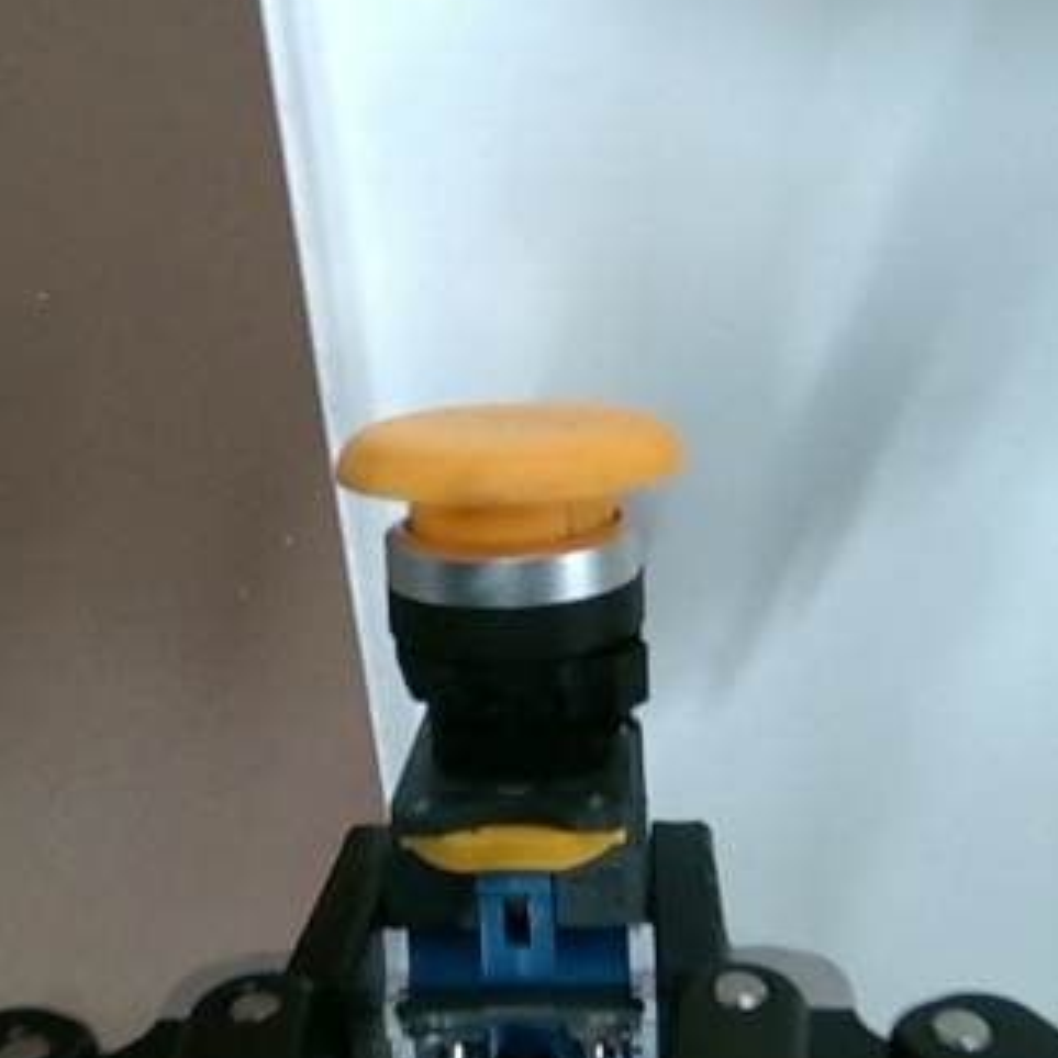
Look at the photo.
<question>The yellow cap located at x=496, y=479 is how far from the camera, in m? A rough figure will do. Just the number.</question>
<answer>0.14</answer>
